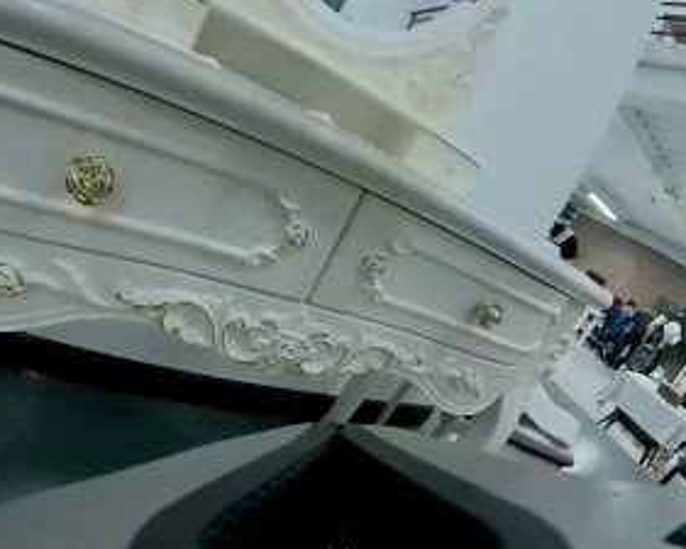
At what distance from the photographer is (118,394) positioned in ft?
2.638

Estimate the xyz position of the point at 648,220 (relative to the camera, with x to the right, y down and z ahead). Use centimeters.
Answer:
(464.4, -75.0, 467.6)

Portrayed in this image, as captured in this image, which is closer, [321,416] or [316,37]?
[316,37]

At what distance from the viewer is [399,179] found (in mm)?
291

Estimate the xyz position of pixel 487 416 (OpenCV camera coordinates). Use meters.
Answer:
(0.247, 0.246, 0.598)

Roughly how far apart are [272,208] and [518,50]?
0.760m

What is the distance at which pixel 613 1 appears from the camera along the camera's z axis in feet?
2.389

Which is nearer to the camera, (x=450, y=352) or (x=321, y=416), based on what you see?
(x=450, y=352)

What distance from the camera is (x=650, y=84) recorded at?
7.565 feet

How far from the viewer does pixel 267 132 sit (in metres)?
0.241

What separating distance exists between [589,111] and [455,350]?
909 millimetres

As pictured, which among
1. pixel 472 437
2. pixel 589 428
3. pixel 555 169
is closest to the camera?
pixel 472 437

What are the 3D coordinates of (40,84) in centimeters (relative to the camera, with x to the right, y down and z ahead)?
(-18.0, -11.1, 16.5)

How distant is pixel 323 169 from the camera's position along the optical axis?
281 mm

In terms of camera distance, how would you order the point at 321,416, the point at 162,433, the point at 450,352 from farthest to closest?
the point at 321,416
the point at 162,433
the point at 450,352

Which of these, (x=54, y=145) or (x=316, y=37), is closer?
(x=54, y=145)

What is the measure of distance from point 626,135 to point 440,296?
4.301 m

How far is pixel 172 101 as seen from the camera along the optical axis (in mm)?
207

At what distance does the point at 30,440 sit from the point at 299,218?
767 mm

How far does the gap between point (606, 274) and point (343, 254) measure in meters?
6.626

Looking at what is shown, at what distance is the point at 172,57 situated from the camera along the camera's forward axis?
7.33 inches

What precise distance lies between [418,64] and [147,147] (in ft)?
1.935

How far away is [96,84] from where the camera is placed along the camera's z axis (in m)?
0.182
